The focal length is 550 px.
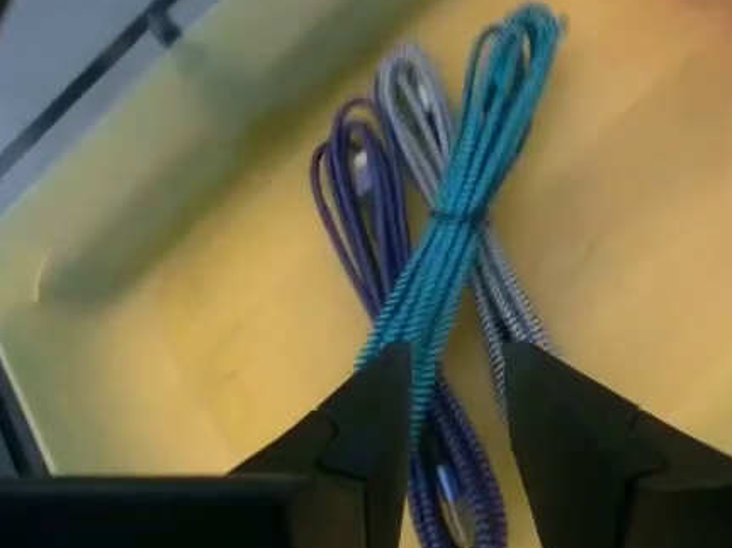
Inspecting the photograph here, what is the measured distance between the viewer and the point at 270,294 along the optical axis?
0.216m

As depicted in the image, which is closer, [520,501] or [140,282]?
[520,501]

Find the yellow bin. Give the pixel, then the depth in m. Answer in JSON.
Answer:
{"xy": [695, 218], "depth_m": 0.164}

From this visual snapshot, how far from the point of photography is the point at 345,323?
201 mm

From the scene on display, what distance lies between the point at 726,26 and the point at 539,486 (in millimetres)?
176

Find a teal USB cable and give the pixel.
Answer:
(462, 192)

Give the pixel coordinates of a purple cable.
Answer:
[354,192]

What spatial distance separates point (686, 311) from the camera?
15.8cm

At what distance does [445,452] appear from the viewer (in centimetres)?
16.1

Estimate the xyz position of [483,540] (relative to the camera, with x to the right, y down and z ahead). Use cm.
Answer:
(3.3, 7.5, 15.2)

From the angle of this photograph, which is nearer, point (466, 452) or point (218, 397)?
point (466, 452)

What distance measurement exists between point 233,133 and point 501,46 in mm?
104

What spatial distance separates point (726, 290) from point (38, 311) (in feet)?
0.747

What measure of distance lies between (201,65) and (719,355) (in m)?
0.189

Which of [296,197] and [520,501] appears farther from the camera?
[296,197]

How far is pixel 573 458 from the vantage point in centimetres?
7.1

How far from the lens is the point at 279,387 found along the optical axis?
0.671 ft

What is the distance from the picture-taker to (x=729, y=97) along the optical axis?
0.556 ft

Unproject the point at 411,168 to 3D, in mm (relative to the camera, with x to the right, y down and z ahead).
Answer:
(17, -38, 199)

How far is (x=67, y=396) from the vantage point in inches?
7.70
